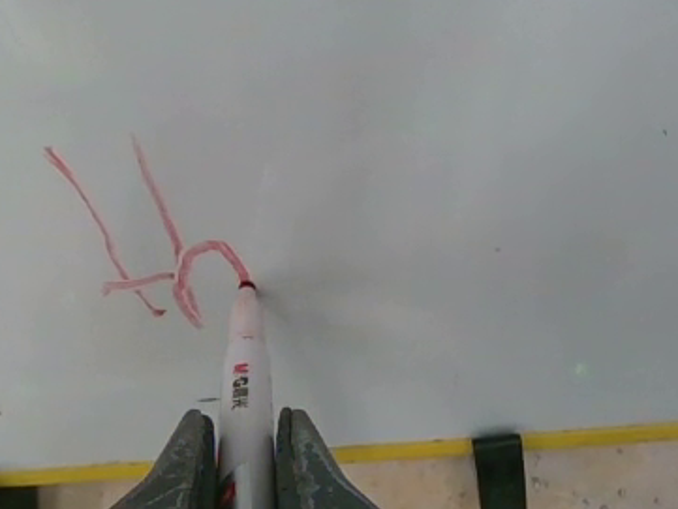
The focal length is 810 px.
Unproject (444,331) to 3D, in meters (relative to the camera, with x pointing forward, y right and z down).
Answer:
(0.207, 0.026, 0.020)

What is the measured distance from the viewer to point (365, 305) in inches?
8.01

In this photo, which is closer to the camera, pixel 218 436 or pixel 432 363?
pixel 218 436

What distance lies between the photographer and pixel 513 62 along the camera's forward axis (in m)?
0.169

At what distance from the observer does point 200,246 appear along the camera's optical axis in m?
0.195

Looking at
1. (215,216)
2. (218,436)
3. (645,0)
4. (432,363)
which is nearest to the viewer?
(218,436)

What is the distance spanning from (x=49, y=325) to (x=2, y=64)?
71mm

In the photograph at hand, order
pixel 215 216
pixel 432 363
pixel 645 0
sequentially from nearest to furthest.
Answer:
pixel 645 0 < pixel 215 216 < pixel 432 363

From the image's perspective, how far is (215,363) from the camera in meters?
0.216

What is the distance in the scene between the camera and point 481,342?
20.9 cm

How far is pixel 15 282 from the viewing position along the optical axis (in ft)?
0.665

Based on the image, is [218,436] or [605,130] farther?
[605,130]

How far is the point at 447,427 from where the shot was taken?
0.224m

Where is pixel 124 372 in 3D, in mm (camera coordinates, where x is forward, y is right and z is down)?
(218, -59, 33)

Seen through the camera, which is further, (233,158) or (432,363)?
(432,363)

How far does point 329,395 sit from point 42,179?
93mm

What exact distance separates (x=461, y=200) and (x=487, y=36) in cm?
3.7

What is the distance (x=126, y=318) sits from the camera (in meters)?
0.208

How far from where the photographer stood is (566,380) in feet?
0.703

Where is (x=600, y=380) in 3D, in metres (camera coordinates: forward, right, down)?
(0.214, 0.067, 0.033)

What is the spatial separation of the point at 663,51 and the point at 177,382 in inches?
5.56

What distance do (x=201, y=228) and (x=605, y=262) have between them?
0.095 meters

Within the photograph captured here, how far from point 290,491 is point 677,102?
0.120m
